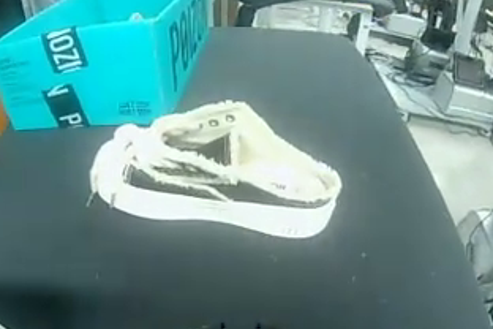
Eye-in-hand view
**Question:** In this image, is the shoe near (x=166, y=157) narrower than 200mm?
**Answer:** Yes.

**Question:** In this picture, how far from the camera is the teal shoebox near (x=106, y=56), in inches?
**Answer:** 14.8in.

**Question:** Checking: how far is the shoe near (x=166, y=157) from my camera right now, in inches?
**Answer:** 11.6in.

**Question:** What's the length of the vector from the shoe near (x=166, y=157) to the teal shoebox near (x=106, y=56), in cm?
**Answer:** 19.8cm.

